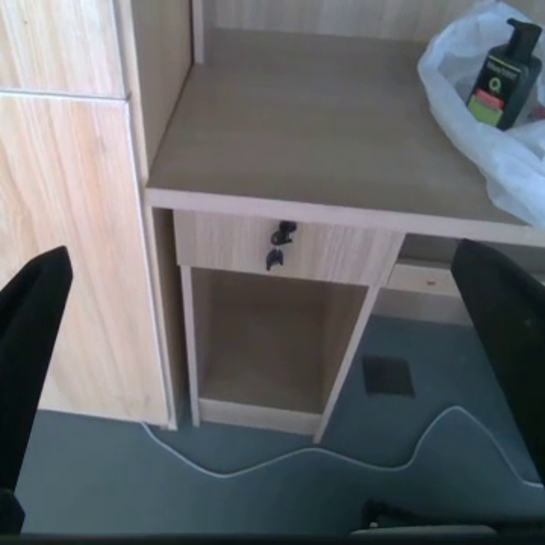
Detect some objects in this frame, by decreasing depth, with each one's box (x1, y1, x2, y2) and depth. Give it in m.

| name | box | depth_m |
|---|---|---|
| wooden cabinet | [182, 266, 377, 438] | 1.085 |
| small key | [271, 221, 297, 247] | 0.620 |

